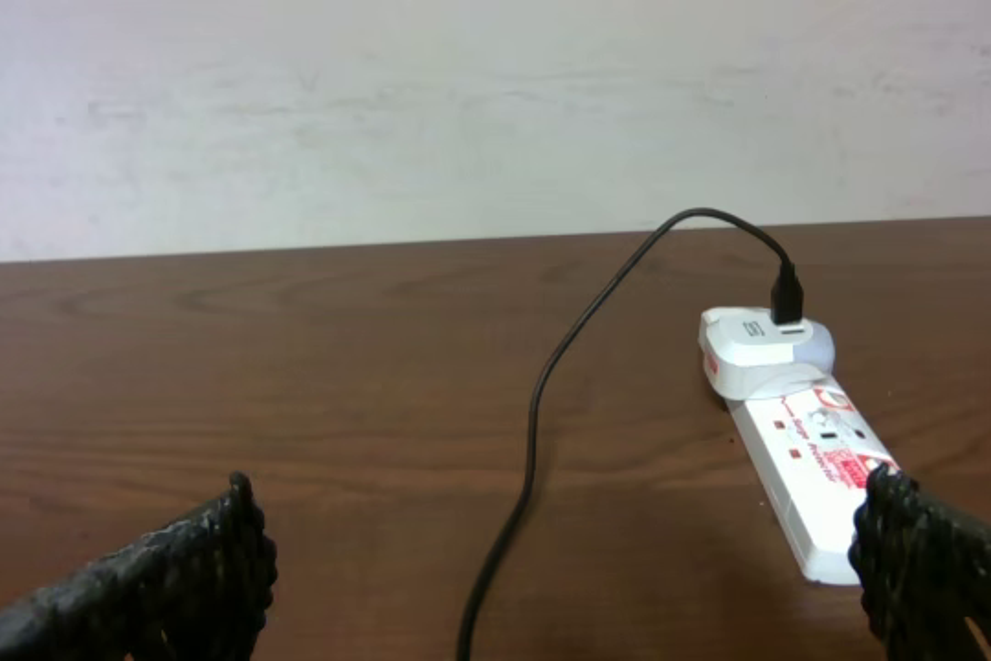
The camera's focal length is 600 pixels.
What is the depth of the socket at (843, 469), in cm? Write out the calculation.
Actual size ≈ 6.5 cm
Edges: (770, 502), (887, 450)
Size in pixels = √((887 - 770)² + (502 - 450)²) = 128 px
Distance = focal length · actual size / size in pixels = 600 · 6.5 / 128 = 30.5 cm
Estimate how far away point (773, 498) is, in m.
0.297
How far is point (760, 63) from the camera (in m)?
0.536
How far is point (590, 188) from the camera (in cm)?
59.0
